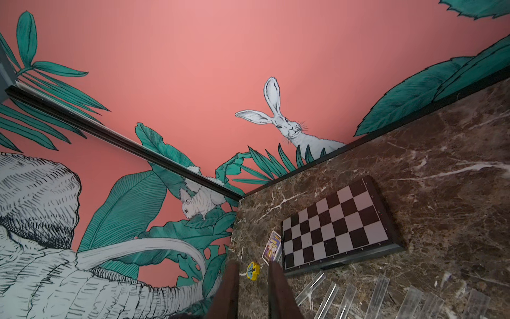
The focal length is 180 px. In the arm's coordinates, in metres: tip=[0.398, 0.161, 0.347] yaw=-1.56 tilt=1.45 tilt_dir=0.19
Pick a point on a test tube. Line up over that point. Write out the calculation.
Test tube: at (333, 289)
Where the gripper would land: below the image
Gap right in the image: about -0.168 m
Gap up in the image: about 0.096 m
Image right, in the arm's axes = (cos(yaw), sin(yaw)) = (cos(-1.56), sin(-1.56)) = (0.011, -1.000)
Image up, in the arm's axes = (-sin(yaw), cos(yaw)) = (1.000, 0.011)
Move = gap right * image right + gap up * image up = -0.168 * (0.011, -1.000) + 0.096 * (1.000, 0.011) = (0.094, 0.169) m
New position = tip + move = (0.398, 0.161) + (0.094, 0.169) = (0.492, 0.330) m
Distance to move = sqrt(0.094^2 + 0.169^2) = 0.193 m
Lined up before the move (within 0.02 m)? 0.193 >= 0.02, so no
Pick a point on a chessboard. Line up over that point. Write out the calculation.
Chessboard: at (340, 231)
Where the gripper would land: below the image
Gap right in the image: about -0.093 m
Gap up in the image: about 0.174 m
Image right, in the arm's axes = (cos(yaw), sin(yaw)) = (cos(-1.56), sin(-1.56)) = (0.011, -1.000)
Image up, in the arm's axes = (-sin(yaw), cos(yaw)) = (1.000, 0.011)
Move = gap right * image right + gap up * image up = -0.093 * (0.011, -1.000) + 0.174 * (1.000, 0.011) = (0.173, 0.095) m
New position = tip + move = (0.398, 0.161) + (0.173, 0.095) = (0.571, 0.256) m
Distance to move = sqrt(0.173^2 + 0.095^2) = 0.197 m
Lined up before the move (within 0.02 m)? 0.197 >= 0.02, so no
